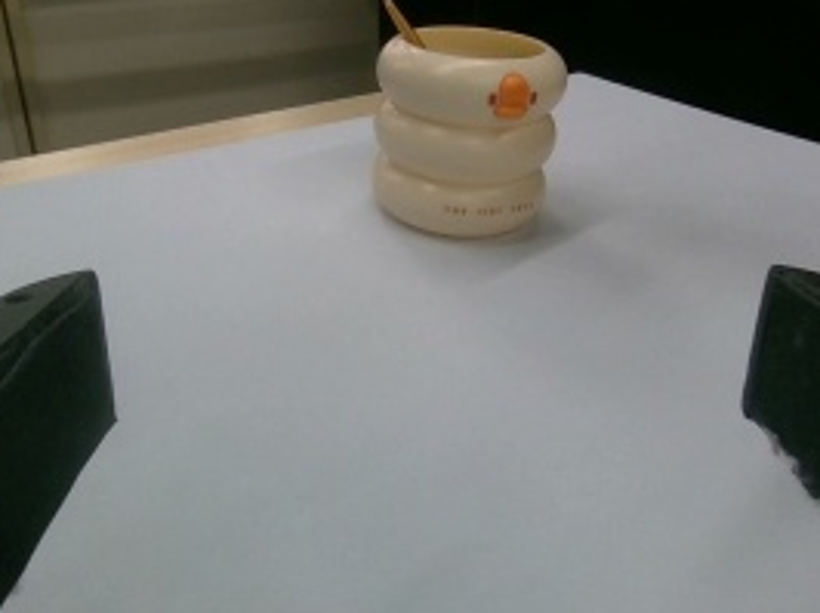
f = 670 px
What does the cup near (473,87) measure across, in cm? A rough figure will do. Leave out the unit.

10

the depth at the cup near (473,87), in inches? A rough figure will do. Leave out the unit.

13

